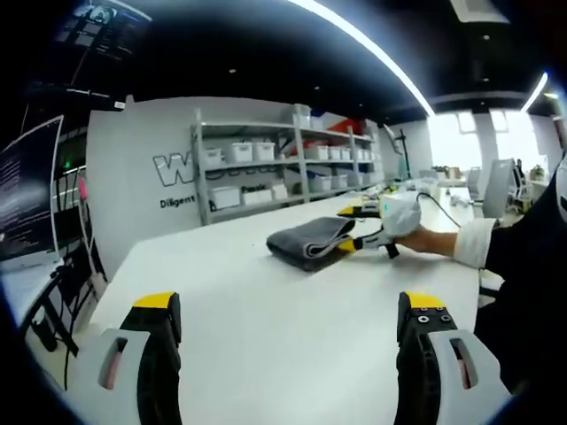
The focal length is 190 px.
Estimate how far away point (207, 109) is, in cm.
253.0
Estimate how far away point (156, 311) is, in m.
0.072
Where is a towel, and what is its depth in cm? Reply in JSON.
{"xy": [306, 245], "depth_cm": 36.4}
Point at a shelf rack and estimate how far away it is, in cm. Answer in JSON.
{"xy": [294, 132], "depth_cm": 299.6}
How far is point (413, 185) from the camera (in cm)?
142.3
